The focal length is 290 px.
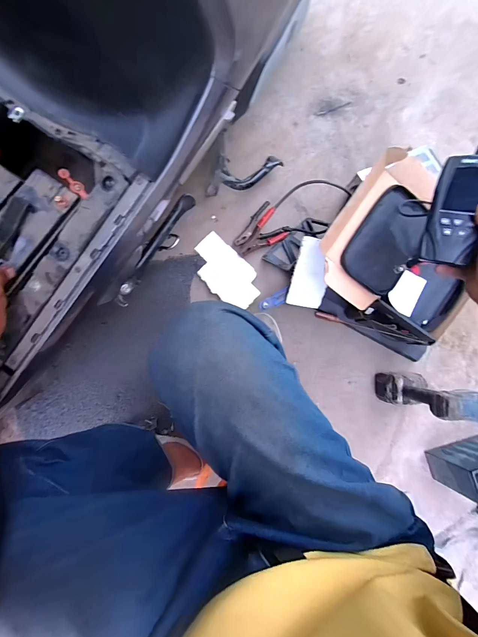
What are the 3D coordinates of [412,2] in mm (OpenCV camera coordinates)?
(514, -937, 859)

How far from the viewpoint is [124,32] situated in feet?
0.969

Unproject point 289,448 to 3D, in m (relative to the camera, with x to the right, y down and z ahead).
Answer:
(0.053, 0.136, 0.303)

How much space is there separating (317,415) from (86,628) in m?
0.342

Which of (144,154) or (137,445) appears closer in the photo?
(144,154)

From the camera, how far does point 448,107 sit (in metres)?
0.829

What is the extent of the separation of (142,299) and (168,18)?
55.3 cm

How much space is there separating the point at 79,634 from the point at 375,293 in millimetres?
682

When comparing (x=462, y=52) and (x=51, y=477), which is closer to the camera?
(x=51, y=477)

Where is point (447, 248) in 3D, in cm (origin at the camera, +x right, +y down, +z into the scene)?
(32.2, -10.9, 44.9)

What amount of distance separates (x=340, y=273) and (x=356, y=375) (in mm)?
323

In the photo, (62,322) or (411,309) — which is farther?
(411,309)

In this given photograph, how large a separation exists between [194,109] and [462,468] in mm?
885

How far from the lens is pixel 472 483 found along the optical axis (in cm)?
63.7

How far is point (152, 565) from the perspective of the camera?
14.22 inches

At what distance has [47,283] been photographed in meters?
0.409

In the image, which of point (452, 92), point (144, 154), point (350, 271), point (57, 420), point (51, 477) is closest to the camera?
point (51, 477)

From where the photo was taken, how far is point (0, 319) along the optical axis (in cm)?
34.6

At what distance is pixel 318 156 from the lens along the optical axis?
2.662ft

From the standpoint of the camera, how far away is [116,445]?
0.506 meters

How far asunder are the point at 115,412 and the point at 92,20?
2.265 ft

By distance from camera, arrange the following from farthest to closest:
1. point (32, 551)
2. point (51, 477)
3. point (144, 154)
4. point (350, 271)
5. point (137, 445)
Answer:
1. point (350, 271)
2. point (137, 445)
3. point (144, 154)
4. point (51, 477)
5. point (32, 551)

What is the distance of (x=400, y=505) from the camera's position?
15.32 inches
